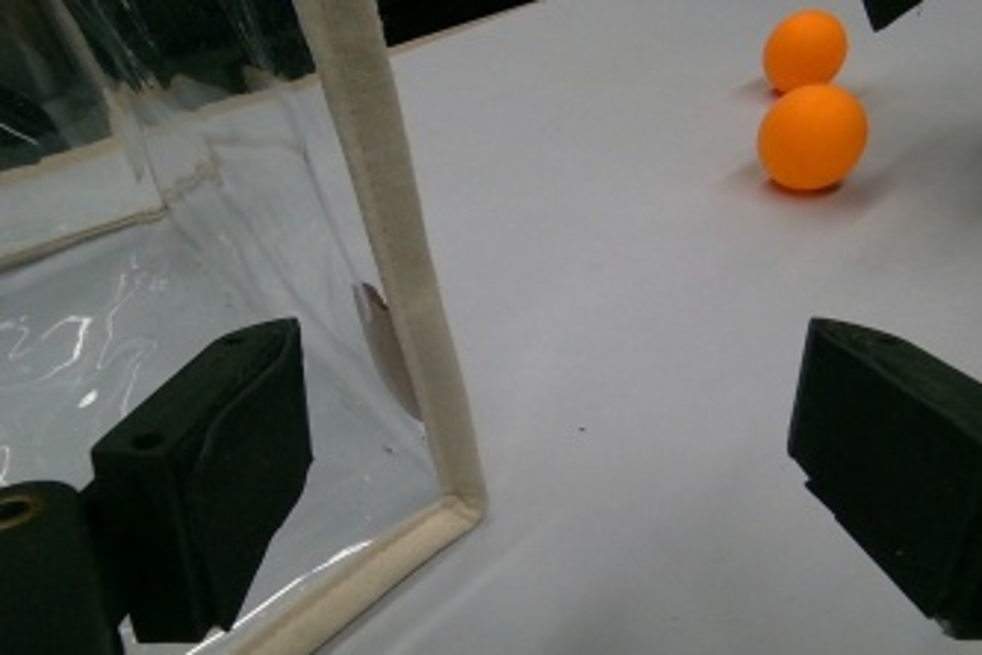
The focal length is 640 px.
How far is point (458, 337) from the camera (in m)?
0.214
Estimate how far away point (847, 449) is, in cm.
8.7
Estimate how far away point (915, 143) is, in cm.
29.6
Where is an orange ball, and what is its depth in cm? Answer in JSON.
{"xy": [812, 128], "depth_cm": 24.3}
